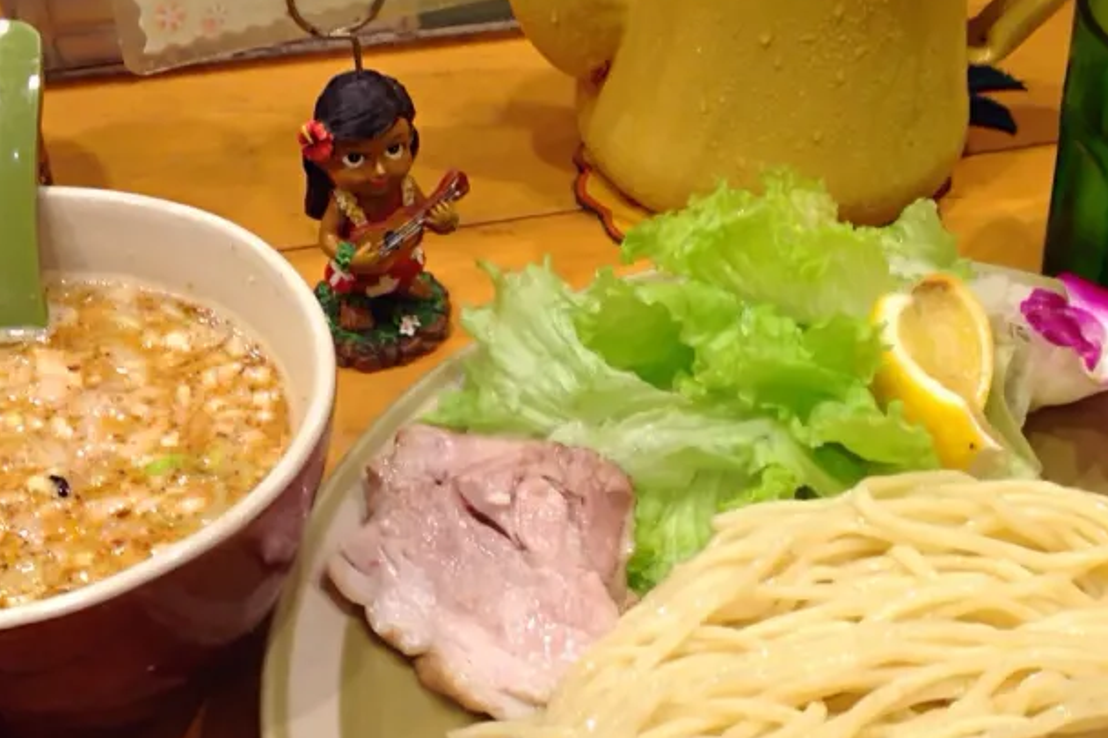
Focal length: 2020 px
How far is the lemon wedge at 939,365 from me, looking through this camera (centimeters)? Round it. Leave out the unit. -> 50
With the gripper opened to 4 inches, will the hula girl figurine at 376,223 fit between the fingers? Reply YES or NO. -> YES
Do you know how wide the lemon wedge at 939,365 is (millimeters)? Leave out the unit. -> 31
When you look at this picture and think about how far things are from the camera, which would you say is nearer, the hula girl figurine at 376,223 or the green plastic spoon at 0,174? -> green plastic spoon
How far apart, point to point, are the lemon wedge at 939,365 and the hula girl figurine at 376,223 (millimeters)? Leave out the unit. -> 151
